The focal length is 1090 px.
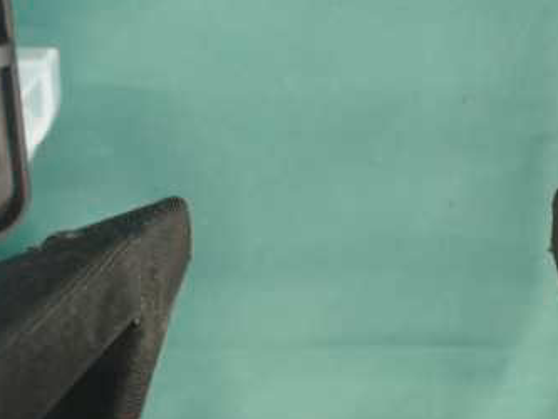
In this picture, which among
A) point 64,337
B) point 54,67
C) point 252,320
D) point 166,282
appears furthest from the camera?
point 252,320

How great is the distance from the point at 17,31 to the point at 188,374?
0.477 ft

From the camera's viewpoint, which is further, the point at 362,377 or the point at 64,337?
the point at 362,377

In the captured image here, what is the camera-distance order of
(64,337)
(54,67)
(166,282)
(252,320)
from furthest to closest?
1. (252,320)
2. (54,67)
3. (166,282)
4. (64,337)

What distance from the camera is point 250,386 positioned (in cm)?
42.8

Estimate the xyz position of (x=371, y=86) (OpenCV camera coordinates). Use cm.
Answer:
(3.2, -4.2, 37.4)

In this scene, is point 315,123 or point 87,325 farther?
point 315,123

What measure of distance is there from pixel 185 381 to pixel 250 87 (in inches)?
4.84

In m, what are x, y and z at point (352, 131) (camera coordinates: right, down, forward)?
(0.026, -0.027, 0.381)

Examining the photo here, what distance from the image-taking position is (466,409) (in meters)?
0.432

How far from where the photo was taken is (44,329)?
0.349ft

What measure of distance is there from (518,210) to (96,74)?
0.157 m

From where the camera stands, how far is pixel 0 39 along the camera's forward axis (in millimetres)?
267

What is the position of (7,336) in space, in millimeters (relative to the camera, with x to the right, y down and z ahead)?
(-24, 11, 101)

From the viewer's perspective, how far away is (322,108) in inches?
14.86

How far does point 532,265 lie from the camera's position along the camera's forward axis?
403 mm

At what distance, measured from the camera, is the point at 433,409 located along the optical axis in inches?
17.03

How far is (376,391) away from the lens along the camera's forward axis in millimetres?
429

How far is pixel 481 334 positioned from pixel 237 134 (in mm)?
124

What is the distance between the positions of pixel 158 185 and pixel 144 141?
0.68 inches

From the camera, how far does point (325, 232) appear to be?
1.307 ft
